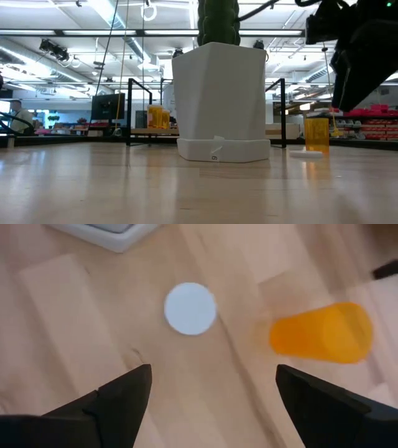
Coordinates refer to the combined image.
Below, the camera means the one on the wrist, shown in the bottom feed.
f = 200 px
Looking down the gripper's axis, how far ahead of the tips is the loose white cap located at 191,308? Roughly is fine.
0.08 metres
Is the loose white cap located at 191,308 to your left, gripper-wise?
yes
